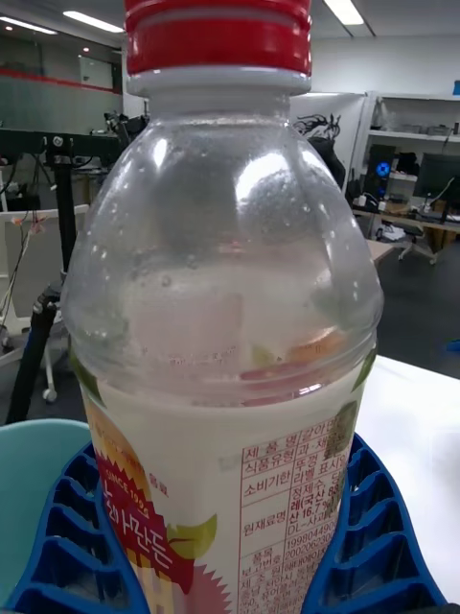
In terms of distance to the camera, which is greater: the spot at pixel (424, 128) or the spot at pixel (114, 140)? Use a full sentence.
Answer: Given the spot at pixel (424, 128) and the spot at pixel (114, 140), the farther one from the lens is the spot at pixel (424, 128).
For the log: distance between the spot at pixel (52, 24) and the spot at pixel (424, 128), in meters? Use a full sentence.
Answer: Taking depth into account, the spot at pixel (52, 24) and the spot at pixel (424, 128) are 6.14 metres apart.
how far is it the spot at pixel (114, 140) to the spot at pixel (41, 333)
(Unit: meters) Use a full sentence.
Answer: The direct distance between the spot at pixel (114, 140) and the spot at pixel (41, 333) works out to 0.42 metres.
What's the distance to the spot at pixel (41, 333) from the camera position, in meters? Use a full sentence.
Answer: The depth at the spot at pixel (41, 333) is 0.79 metres.
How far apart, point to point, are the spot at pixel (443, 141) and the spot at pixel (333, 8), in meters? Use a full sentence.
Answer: A straight line from the spot at pixel (443, 141) to the spot at pixel (333, 8) would be 2.30 metres long.
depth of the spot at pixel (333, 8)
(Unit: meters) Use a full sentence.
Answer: The camera sees the spot at pixel (333, 8) at a depth of 4.76 metres.
